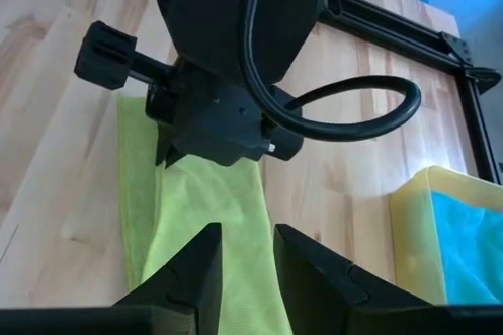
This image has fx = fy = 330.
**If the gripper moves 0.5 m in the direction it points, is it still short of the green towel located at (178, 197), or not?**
nope

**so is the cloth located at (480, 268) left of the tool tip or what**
nope

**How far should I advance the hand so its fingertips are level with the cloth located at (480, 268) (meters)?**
Along the tool axis, the cloth located at (480, 268) sits beyond the tool tip by 0.231 m.

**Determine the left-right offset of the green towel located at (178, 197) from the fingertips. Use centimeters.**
To line the gripper up with the green towel located at (178, 197), it needs to move 5.9 cm to the left.

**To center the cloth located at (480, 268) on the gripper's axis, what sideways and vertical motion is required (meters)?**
The alignment correction needed for the cloth located at (480, 268) in the gripper frame is 0.292 m to the right and 0.180 m down.

